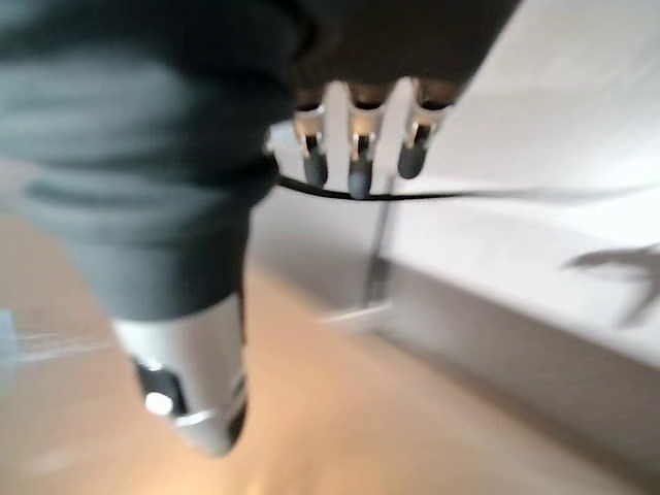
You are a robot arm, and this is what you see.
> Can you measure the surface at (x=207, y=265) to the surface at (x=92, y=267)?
22 mm
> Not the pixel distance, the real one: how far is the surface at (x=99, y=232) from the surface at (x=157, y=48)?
32 mm
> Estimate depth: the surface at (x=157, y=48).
41 mm
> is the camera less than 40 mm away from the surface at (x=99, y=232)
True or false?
false
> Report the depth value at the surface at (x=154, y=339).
74 mm
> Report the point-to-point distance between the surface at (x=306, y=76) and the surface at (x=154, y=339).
65 mm
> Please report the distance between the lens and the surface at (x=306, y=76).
65 mm
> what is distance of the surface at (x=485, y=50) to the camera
70 mm
